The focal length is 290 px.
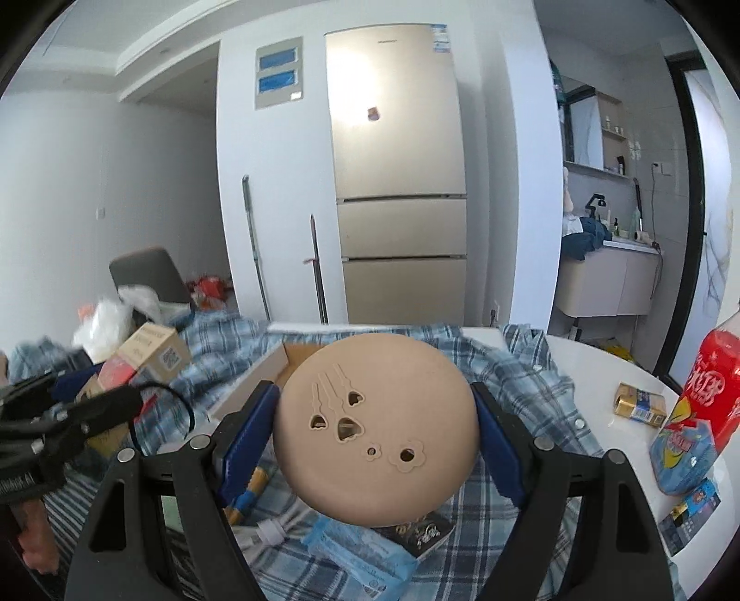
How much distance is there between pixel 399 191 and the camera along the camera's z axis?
1.054m

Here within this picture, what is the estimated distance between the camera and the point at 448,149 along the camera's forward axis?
3.168ft

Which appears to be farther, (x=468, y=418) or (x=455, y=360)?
(x=455, y=360)

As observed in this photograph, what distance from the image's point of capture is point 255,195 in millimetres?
1620

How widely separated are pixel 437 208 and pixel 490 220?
65.2cm

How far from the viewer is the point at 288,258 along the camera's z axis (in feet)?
5.778

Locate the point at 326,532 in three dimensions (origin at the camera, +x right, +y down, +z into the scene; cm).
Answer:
(-3.1, 16.5, 16.0)

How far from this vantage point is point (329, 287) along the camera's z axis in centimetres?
180.3

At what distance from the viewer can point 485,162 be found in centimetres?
140.9

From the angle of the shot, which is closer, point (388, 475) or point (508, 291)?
point (388, 475)

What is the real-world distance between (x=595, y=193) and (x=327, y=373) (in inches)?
73.48

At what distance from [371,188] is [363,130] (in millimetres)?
252

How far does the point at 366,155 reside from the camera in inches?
39.85

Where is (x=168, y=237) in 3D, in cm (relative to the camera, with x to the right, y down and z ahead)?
(-215.9, -76.3, 243.4)

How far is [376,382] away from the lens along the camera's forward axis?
3.90 inches

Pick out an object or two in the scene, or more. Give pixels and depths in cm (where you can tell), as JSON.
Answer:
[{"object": "small gold pack", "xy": [641, 402]}, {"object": "white table", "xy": [597, 370], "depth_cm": 34.3}, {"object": "blue tissue pack", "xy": [361, 555]}, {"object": "cola bottle", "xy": [715, 384]}, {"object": "carton", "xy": [153, 352], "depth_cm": 12.2}]

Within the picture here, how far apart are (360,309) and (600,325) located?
1783mm

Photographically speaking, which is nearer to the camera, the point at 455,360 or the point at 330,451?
the point at 330,451
